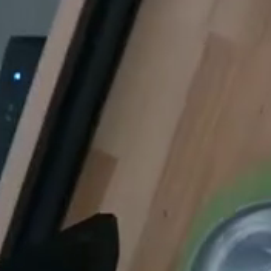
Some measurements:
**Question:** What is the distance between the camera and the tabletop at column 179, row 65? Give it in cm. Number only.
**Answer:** 25.1

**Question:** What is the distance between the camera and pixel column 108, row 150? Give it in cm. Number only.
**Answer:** 26.6

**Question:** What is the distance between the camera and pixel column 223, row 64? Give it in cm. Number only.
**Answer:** 24.4

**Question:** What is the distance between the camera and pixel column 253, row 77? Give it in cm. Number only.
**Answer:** 23.9

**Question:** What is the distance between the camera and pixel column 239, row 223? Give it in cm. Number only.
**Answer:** 12.4

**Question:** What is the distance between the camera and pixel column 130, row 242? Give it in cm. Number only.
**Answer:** 26.5

